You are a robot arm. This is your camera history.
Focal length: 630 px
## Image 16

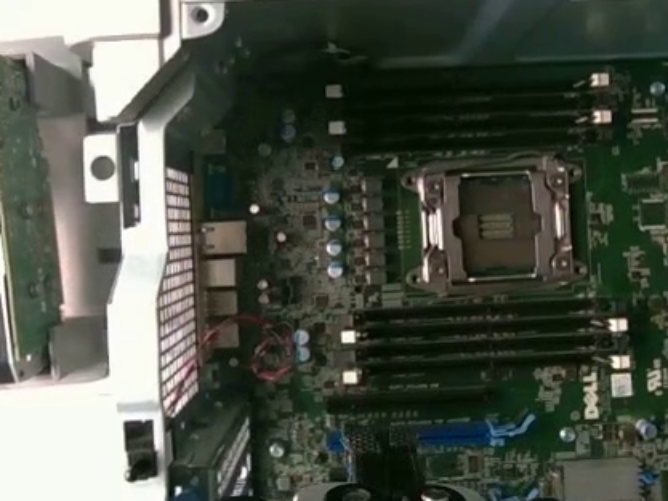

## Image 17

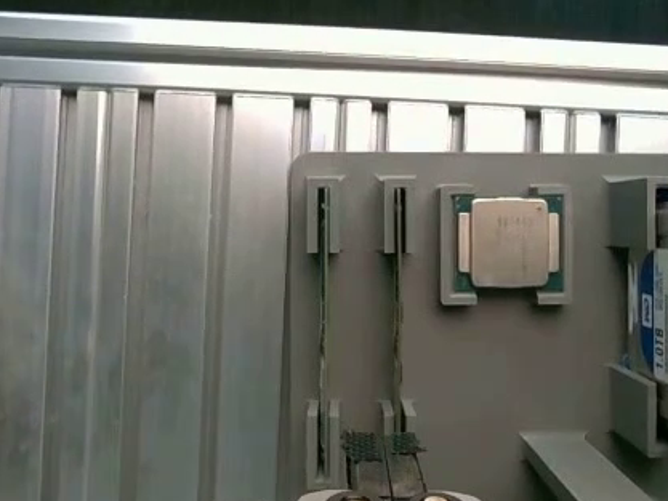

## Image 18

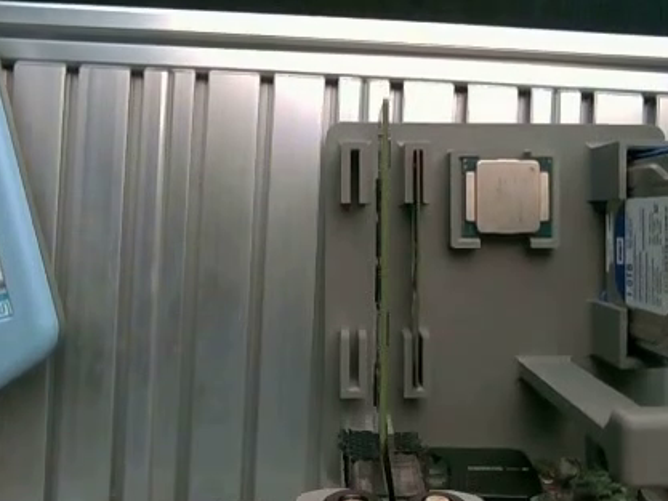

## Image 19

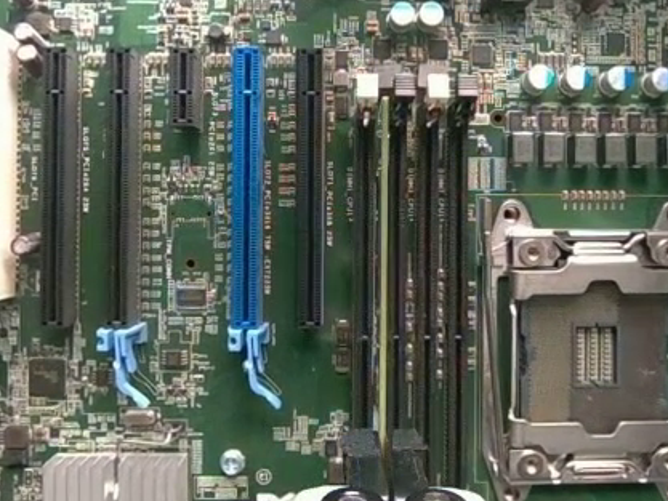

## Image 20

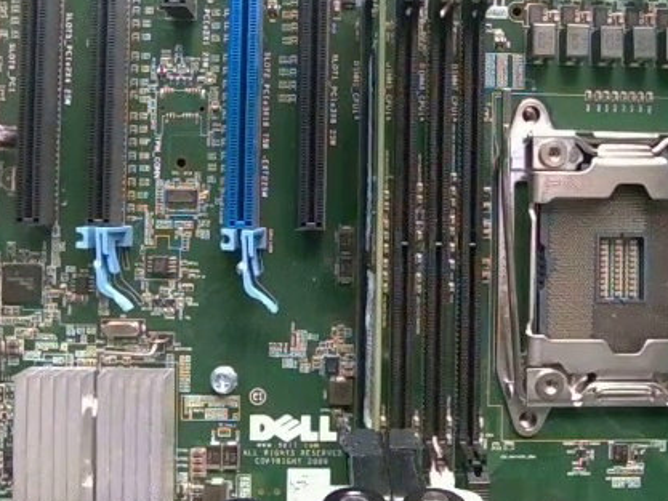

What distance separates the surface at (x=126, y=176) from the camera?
About 0.193 metres from the camera.
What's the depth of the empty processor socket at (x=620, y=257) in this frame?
I'd estimate 0.193 metres.
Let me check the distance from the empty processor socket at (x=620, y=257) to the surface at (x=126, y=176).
About 0.154 metres.
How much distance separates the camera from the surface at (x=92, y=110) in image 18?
0.384 metres, roughly.
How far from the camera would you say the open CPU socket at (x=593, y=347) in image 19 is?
Roughly 0.212 metres.
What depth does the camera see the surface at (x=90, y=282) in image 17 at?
Roughly 0.327 metres.
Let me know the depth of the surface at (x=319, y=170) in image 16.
Approximately 0.359 metres.
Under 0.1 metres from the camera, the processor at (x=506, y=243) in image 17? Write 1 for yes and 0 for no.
0
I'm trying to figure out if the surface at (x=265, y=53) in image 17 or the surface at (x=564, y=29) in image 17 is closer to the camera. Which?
the surface at (x=265, y=53) in image 17
